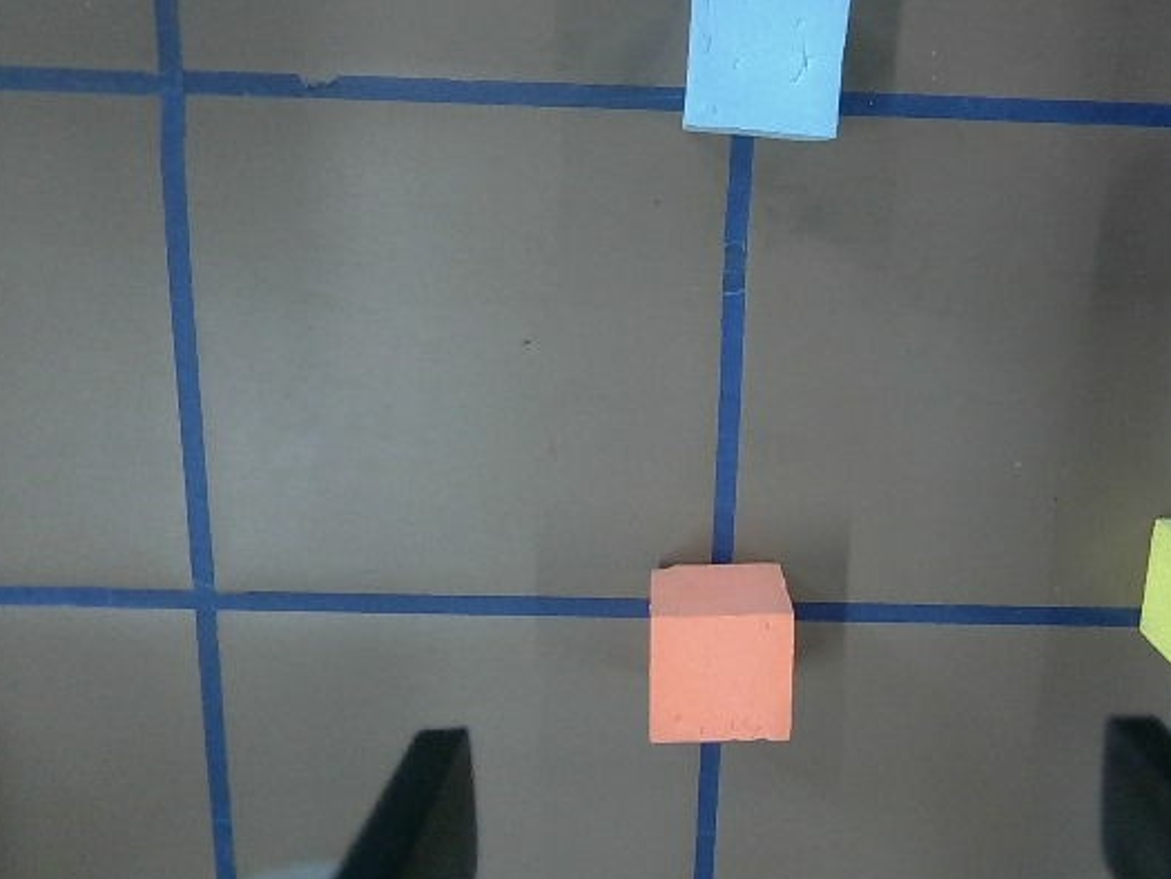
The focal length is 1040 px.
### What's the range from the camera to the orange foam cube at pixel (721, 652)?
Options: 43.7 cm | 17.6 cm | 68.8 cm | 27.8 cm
43.7 cm

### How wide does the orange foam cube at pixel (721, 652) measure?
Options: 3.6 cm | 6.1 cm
6.1 cm

